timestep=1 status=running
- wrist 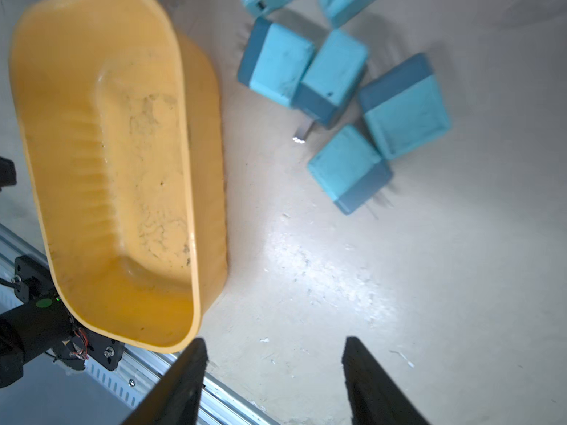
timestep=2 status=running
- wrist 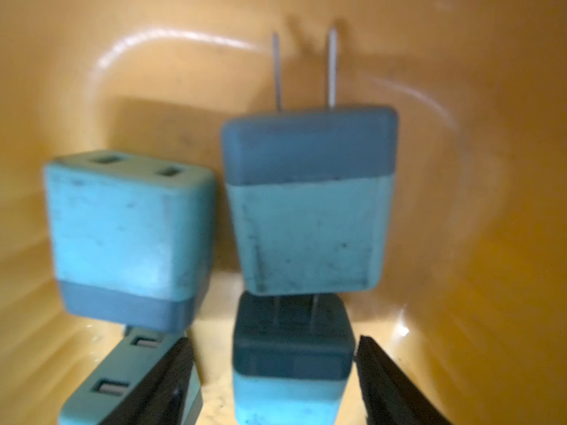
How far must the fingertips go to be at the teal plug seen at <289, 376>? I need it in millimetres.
14mm
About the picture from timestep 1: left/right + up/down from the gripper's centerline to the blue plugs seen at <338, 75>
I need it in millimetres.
Right: 35mm / up: 93mm
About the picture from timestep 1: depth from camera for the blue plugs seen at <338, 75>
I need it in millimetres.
140mm
